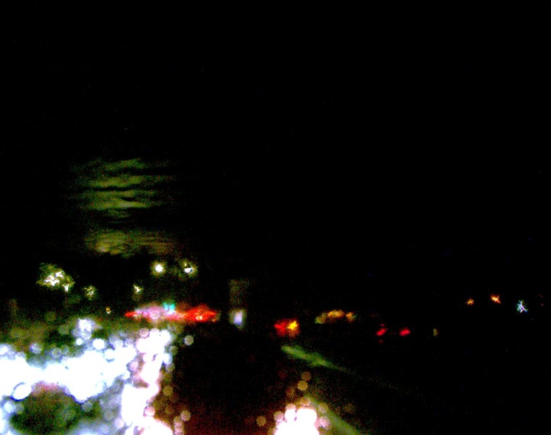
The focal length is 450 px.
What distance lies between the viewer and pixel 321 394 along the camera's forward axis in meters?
8.86

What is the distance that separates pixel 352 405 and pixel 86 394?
191 inches

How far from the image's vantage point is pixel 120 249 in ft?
66.9

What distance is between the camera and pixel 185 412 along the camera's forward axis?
3653 millimetres

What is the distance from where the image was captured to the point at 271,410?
389 centimetres

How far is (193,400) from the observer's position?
4.75 m

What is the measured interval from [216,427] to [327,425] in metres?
3.53

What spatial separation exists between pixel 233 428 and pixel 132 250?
18.1 meters

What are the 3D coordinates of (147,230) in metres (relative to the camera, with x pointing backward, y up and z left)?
(-16.34, -0.37, 4.63)

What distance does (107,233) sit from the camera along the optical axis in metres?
16.6

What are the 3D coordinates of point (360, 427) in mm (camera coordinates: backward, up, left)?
(-6071, -2898, -1220)

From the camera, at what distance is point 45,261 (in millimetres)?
22731

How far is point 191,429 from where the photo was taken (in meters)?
3.41

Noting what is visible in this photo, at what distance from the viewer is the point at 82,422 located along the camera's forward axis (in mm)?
7172

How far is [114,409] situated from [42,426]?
153 cm

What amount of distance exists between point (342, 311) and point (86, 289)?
4126 centimetres

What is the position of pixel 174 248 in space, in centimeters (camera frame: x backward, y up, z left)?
(-2036, -129, 458)

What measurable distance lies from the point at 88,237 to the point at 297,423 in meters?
15.7
